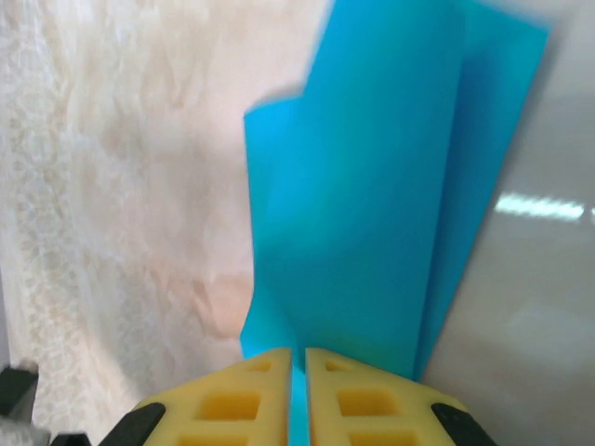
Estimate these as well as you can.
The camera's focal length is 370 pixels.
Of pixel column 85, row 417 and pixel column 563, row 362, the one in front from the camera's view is pixel column 563, row 362.
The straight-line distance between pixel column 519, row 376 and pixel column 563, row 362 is 0.8 cm.
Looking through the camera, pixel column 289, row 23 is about 9.5 cm away.
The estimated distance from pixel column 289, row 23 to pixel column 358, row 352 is 8.4 cm.
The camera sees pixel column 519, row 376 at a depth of 6.7 cm.
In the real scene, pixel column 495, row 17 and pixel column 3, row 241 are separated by 54.9 cm, point to point.
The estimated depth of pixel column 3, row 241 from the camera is 44.1 cm.
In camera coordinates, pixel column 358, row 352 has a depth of 8.4 cm.
